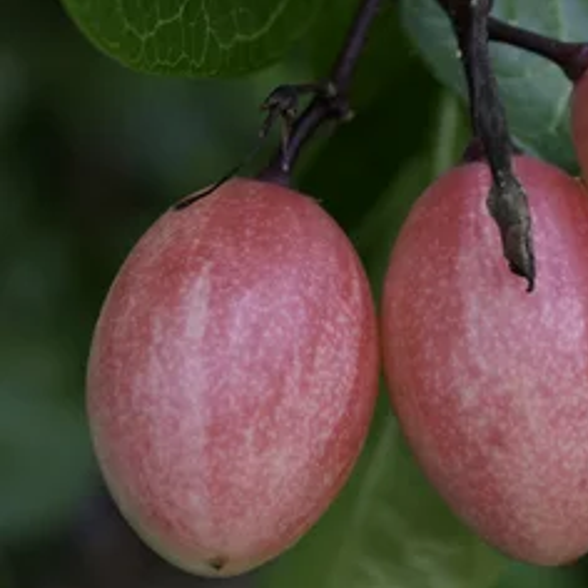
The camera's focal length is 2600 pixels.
**Question:** is the green leaf at 367,551 further away than 70 millimeters from cam
Reply YES or NO.
**Answer:** YES

**Question:** How far is the fruit cluster at 469,332 from me, looking through this camera (millimetres)? Roughly is fine.
**Answer:** Approximately 139 millimeters

**Question:** How far is the ripe red fruit at 521,365 from where the picture was taken (millimetres)? Roughly is fine.
**Answer:** Approximately 138 millimeters

**Question:** Quick one: depth of the fruit stem at 489,113 (millimetres)? Roughly is fine.
**Answer:** Approximately 141 millimeters

**Question:** Can you measure the fruit cluster at 469,332 to the green leaf at 367,551 (millimetres)? Roughly is fine.
**Answer:** Approximately 36 millimeters

**Question:** Distance of pixel 175,297 from the lens (millimetres)? Roughly is fine.
**Answer:** Approximately 138 millimeters

**Question:** Can you tell if pixel 434,429 is more than 61 millimeters away from the camera? Reply YES or NO.
**Answer:** YES

**Question:** Could you estimate how far pixel 516,459 is from the camera (millimetres)? Roughly is fine.
**Answer:** Approximately 139 millimeters

